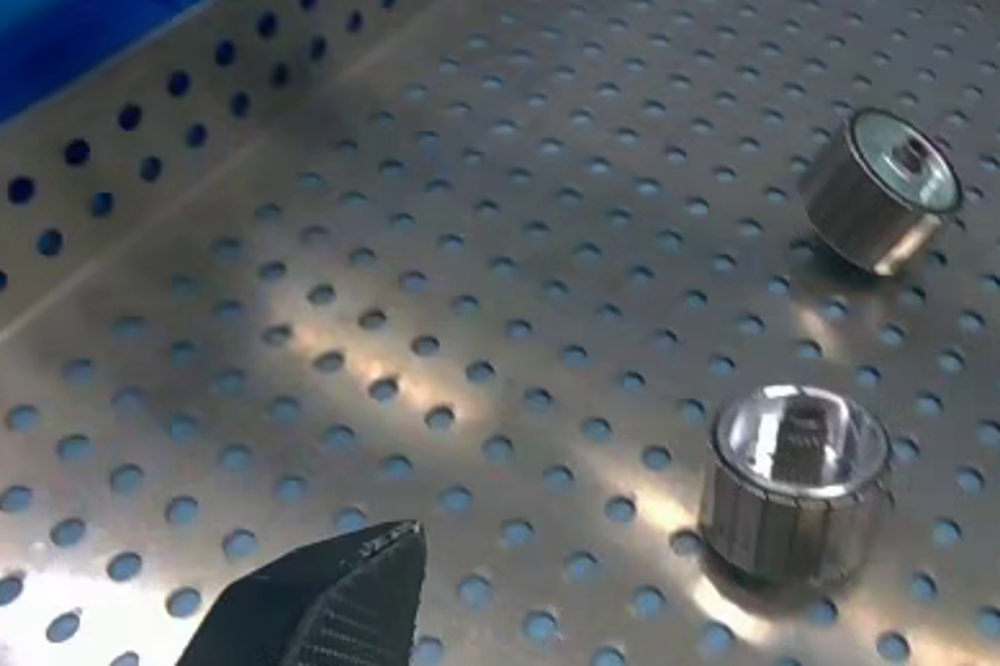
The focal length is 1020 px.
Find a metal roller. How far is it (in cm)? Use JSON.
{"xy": [795, 497], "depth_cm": 19.2}
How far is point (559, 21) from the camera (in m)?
0.337
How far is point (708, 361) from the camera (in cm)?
25.5
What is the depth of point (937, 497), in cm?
23.4
